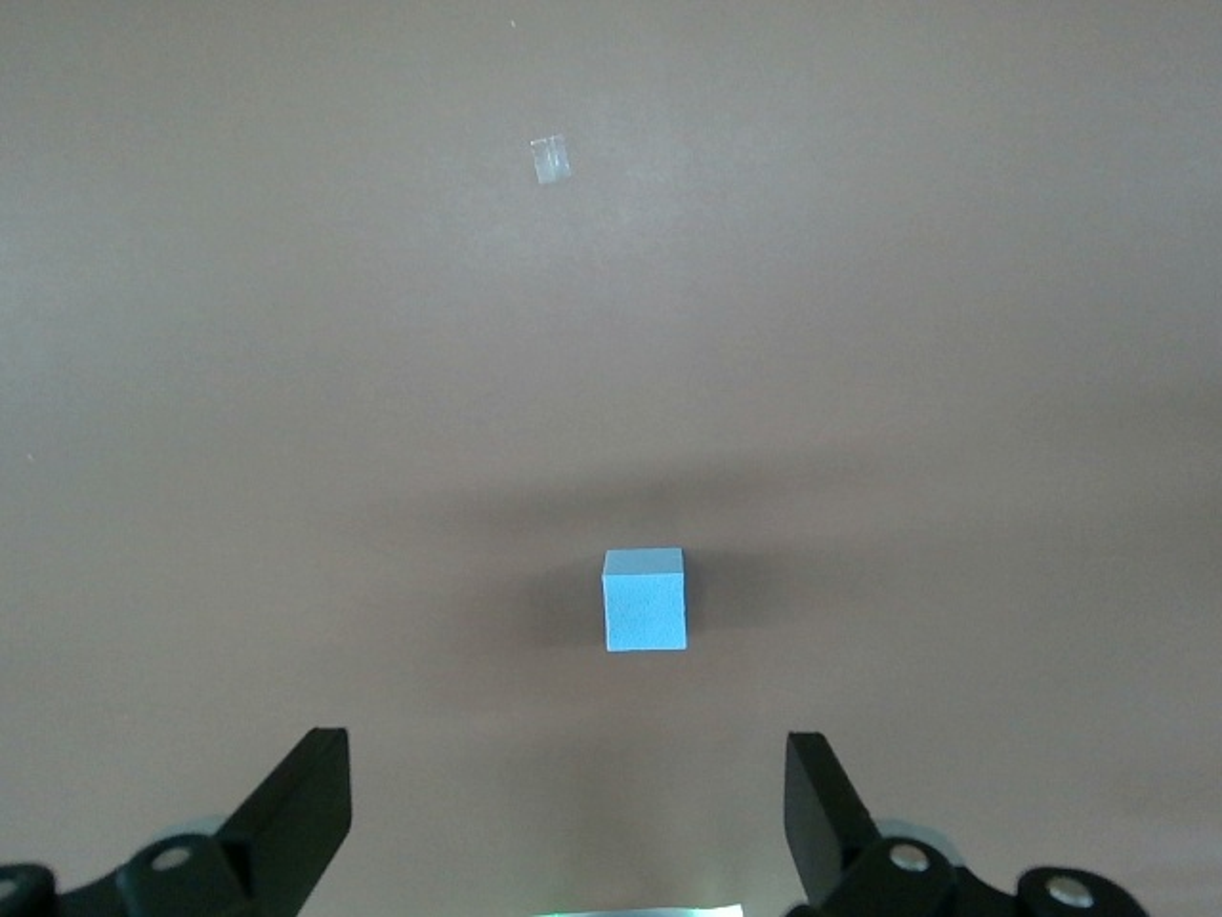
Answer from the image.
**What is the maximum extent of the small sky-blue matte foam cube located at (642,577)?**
3.1 inches

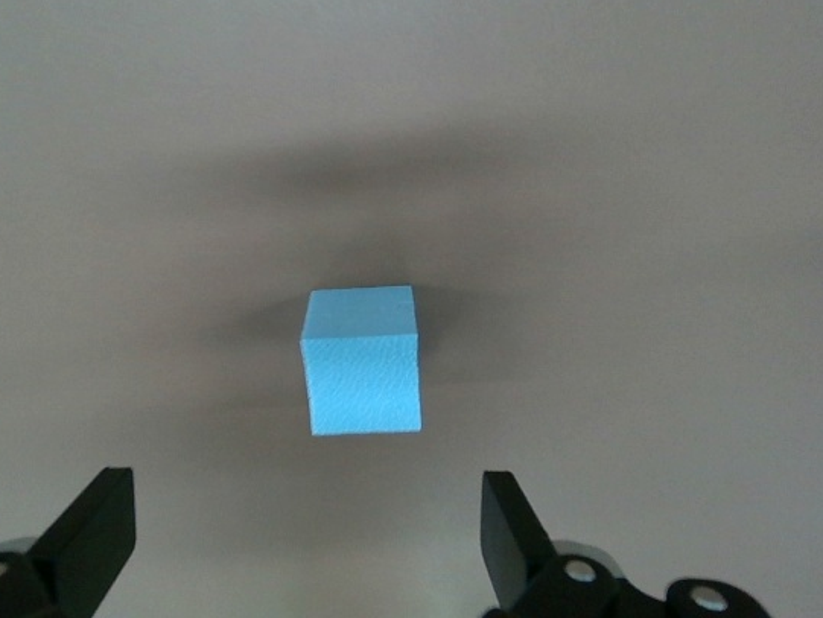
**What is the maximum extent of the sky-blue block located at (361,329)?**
3.2 inches

